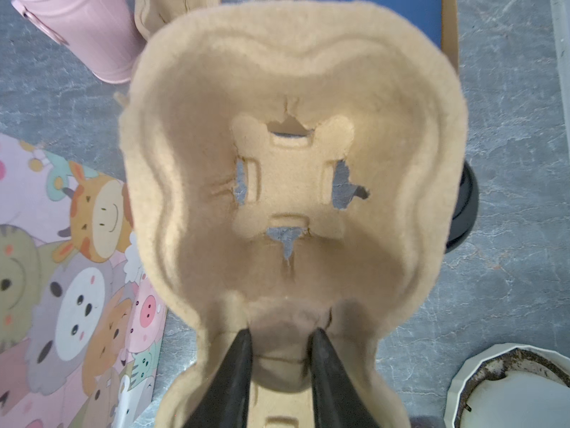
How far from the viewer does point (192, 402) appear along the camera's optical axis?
0.088m

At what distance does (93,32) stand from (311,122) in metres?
0.315

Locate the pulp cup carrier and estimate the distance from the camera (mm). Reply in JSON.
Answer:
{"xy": [289, 93], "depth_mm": 77}

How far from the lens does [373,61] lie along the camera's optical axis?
64 mm

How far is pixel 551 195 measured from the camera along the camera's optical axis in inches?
11.71

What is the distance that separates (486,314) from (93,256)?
383 mm

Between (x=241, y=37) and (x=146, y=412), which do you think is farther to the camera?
(x=146, y=412)

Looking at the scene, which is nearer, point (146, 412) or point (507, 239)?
point (146, 412)

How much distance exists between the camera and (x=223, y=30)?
2.33 inches

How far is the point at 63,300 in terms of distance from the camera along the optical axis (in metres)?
0.138

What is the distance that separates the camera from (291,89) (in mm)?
75

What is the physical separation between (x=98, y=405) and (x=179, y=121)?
0.230 meters

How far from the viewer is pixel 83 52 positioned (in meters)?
0.276

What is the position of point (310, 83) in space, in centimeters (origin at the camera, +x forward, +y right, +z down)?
(7.1, 0.8, -3.7)

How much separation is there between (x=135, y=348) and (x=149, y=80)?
25.2 cm

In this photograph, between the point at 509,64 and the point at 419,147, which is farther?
the point at 509,64

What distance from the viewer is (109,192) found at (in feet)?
0.574

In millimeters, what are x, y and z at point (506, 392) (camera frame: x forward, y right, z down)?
(240, 212, 160)
